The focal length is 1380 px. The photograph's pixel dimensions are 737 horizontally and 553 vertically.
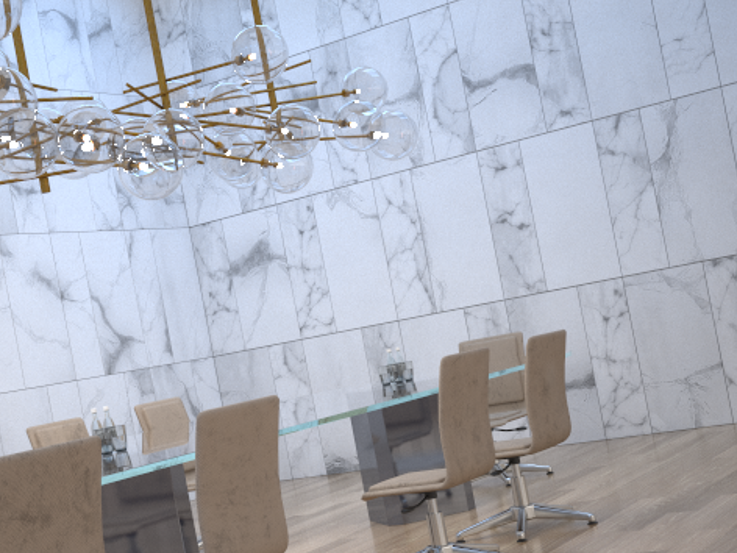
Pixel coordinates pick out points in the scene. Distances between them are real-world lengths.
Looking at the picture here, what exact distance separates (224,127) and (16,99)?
2.41 m

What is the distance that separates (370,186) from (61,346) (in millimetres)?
3025

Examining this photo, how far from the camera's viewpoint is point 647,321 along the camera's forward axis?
436 inches

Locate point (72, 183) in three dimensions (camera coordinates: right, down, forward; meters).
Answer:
(-2.53, -0.80, 11.73)

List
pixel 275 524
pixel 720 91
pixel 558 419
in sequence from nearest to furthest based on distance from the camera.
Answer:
pixel 275 524 < pixel 558 419 < pixel 720 91

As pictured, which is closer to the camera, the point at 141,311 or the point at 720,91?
the point at 720,91

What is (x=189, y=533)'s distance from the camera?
19.8ft

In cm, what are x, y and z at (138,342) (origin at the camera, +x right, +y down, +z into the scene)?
(-203, 58, 1210)

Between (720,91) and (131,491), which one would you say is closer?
(131,491)

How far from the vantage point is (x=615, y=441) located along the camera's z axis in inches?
434

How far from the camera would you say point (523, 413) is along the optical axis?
382 inches

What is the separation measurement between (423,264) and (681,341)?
2.25 meters

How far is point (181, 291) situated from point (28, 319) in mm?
2135

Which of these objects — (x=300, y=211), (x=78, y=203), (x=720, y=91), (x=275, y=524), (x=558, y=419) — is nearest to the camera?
(x=275, y=524)

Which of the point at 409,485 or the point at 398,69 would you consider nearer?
the point at 409,485

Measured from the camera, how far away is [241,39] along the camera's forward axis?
21.8 feet

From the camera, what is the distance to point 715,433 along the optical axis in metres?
10.3

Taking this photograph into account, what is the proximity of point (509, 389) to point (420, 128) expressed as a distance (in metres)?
2.96

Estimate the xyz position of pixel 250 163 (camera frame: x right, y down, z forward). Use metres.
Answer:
(-0.65, -0.62, 7.59)

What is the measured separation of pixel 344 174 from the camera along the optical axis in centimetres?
1229

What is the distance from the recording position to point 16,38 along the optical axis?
6.17 meters

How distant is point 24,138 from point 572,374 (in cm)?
688

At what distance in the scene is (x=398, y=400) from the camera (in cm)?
645
